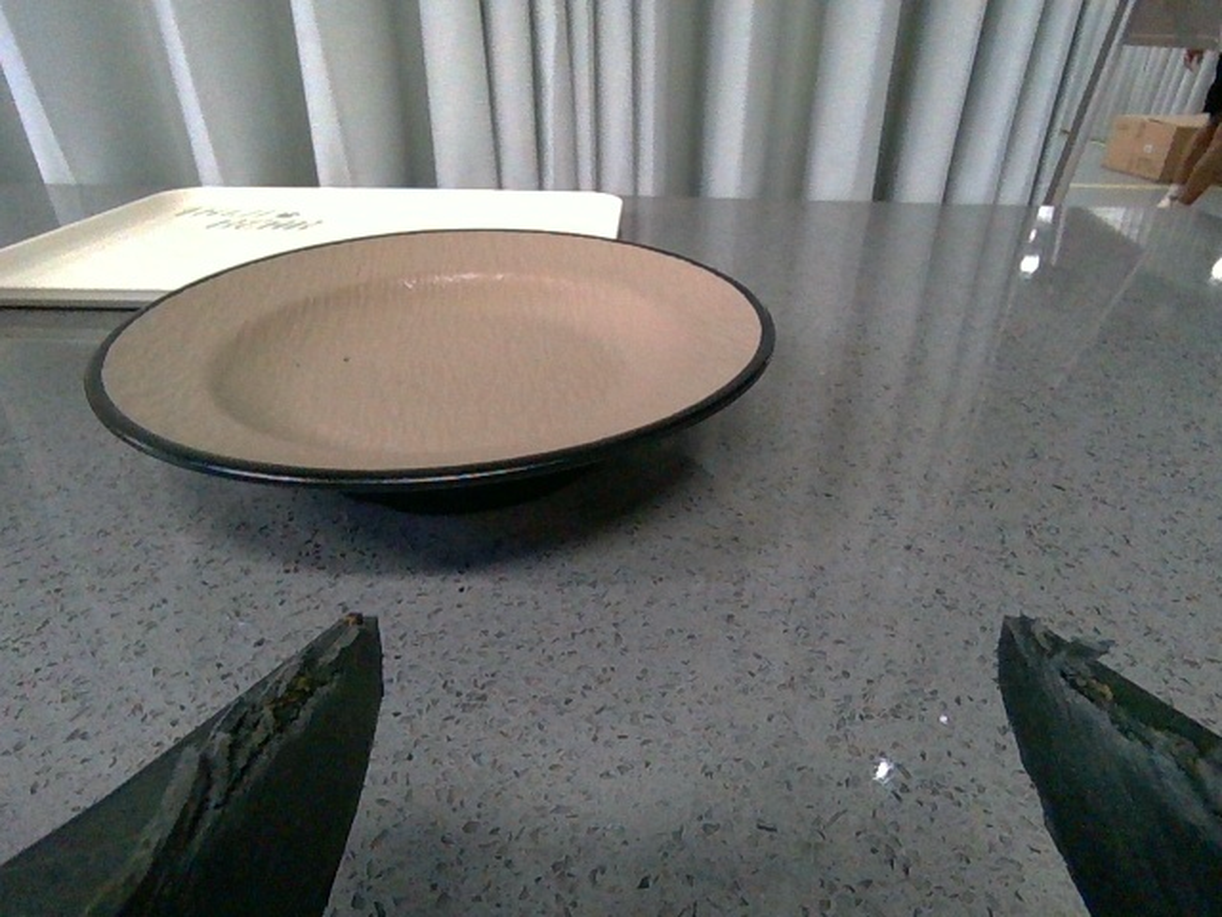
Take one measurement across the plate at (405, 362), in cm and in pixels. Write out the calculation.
Real span ~ 21.0 cm
Opposite edges: (86, 385), (771, 336)
Span in the image = sqrt((771 - 86)**2 + (385 - 336)**2) = 687 px
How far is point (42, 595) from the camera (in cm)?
21.2
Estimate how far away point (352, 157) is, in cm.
68.1
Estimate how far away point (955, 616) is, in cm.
20.7
